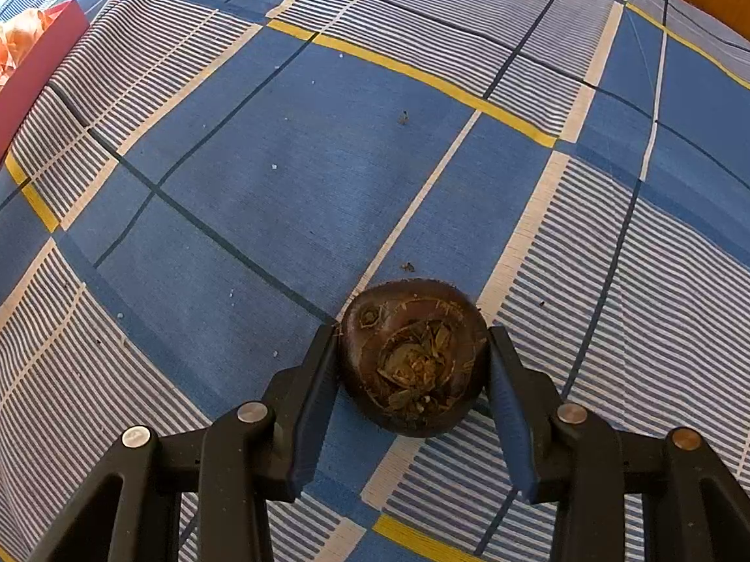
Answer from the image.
**Is the breadth of the dark brown round fruit at (413, 355) smaller than 2 cm?
Options: Yes | No**
No

**Find the depth of the blue checked cloth at (420, 68).
Options: 9.4 cm | 33.7 cm | 17.8 cm | 63.9 cm**
17.8 cm

**Next, the distance between the dark brown round fruit at (413, 355) and the blue checked cloth at (420, 68).
Options: 2.5 cm | 13.3 cm | 7.6 cm | 4.4 cm**
13.3 cm

